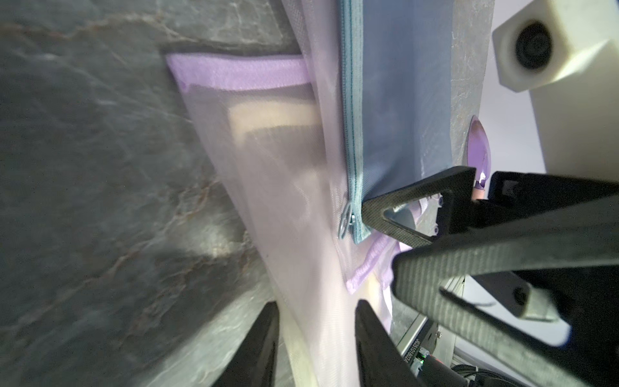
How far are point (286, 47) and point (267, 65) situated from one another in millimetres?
13

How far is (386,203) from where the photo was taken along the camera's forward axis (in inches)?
5.53

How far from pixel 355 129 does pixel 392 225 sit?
0.067 m

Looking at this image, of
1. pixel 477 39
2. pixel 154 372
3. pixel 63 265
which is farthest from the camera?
pixel 477 39

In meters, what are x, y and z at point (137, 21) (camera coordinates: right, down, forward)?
(-0.052, -0.048, 0.065)

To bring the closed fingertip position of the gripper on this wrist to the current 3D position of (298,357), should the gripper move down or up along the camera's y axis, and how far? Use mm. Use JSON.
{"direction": "down", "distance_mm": 51}

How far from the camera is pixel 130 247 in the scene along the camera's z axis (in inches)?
2.85

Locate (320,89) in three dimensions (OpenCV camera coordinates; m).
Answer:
(0.005, -0.047, 0.107)

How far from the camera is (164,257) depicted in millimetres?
80

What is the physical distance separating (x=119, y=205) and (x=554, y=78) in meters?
0.162

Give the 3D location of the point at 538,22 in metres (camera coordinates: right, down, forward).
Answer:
(0.089, -0.062, 0.085)

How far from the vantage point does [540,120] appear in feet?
0.321

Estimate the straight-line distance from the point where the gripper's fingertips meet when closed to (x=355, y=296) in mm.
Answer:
90

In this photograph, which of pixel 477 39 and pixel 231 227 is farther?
pixel 477 39

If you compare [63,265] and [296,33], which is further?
[296,33]

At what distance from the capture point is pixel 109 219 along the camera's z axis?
0.068m

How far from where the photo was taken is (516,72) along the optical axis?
0.095 meters

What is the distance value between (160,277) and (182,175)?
3.6cm

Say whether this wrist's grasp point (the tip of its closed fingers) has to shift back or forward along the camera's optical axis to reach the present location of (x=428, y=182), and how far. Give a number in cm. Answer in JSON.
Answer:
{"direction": "forward", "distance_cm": 4.0}

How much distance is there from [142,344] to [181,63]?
0.312 ft

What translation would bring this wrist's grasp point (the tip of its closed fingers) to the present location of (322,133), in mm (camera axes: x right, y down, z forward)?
(6, -79, 21)

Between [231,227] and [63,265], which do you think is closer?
[63,265]

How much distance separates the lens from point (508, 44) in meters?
0.095

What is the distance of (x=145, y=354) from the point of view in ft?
0.265

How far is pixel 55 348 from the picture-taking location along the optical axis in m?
0.064

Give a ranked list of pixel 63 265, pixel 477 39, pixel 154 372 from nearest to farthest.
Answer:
pixel 63 265
pixel 154 372
pixel 477 39

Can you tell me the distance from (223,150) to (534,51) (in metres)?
0.133
